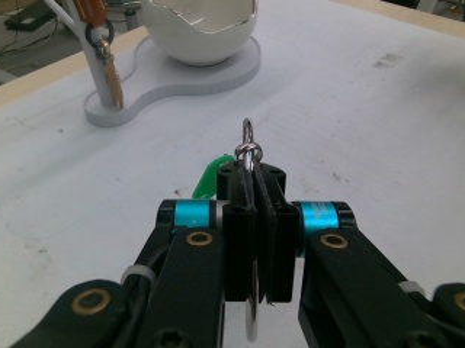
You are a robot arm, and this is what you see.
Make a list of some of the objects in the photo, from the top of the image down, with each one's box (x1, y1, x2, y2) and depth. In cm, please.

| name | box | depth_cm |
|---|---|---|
| white bowl | [141, 0, 257, 65] | 33.3 |
| gray stand | [84, 38, 262, 128] | 37.7 |

